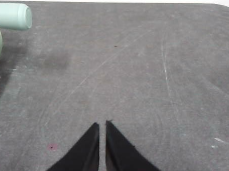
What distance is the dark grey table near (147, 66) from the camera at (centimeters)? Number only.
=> 39.8
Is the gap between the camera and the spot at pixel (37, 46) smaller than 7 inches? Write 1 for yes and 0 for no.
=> 0
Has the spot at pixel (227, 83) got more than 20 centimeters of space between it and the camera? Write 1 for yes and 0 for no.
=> 1
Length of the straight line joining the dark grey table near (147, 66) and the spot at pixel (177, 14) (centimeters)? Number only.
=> 31.4
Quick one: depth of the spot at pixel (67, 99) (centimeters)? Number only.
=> 31.3
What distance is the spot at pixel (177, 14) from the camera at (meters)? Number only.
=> 0.636
